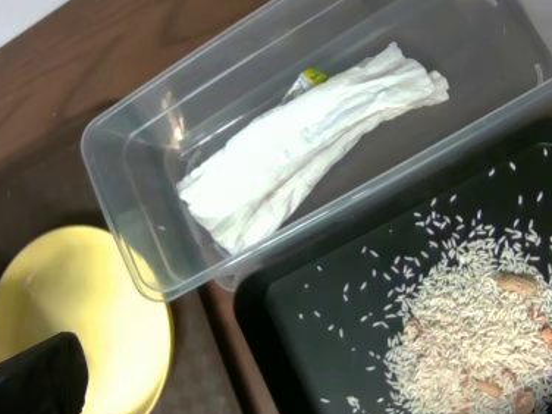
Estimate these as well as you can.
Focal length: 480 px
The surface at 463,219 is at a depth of 33.6cm.
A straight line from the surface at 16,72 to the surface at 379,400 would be 45.3cm long.
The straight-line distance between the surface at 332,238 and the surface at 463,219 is 9.7cm.
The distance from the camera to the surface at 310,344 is 36.6cm.
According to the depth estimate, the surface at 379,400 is 34.4cm from the camera.
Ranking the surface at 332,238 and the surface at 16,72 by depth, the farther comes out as the surface at 16,72.
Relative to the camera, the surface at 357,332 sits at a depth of 35.4cm.
